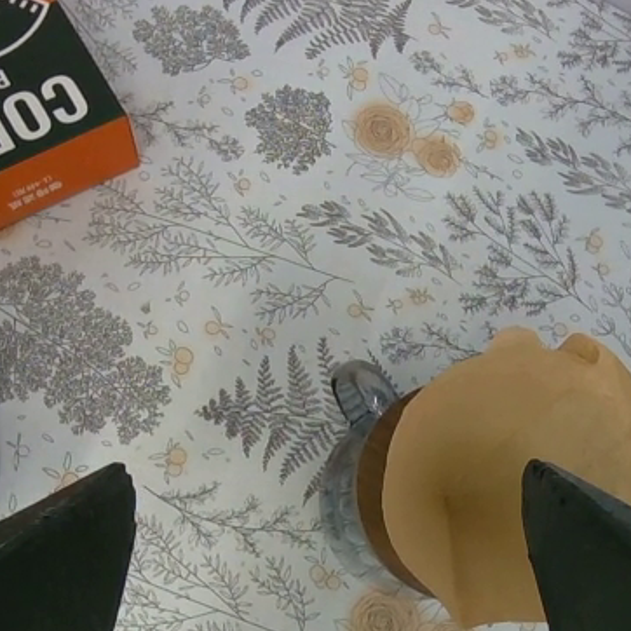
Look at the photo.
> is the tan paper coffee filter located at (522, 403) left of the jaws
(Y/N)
N
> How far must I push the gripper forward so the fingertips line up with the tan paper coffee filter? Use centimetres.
7.0 centimeters
